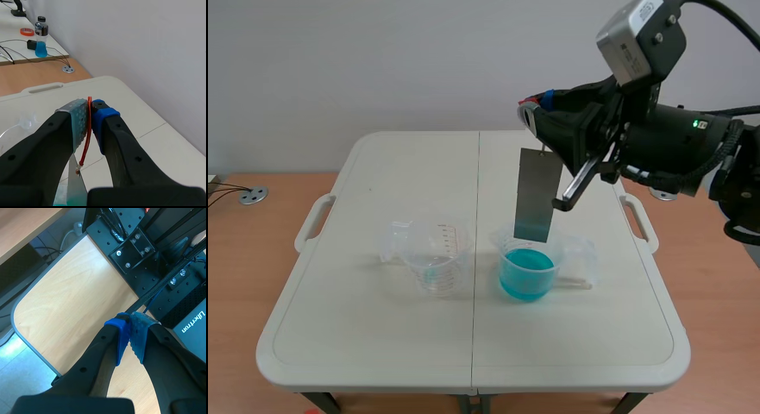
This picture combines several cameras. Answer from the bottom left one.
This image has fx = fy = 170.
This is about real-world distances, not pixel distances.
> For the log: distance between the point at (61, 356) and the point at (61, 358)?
Close to 0.2 in.
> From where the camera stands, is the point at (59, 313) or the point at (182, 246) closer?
The point at (182, 246) is nearer the lens.
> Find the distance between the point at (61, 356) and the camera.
About 14.3 in from the camera.
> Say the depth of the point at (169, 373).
3.1 in.
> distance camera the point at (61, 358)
About 14.3 in.
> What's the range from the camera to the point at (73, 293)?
Around 14.2 in.
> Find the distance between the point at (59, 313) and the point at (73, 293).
Looks like 2.0 in.
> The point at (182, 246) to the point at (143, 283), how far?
I'd say 4.9 in.
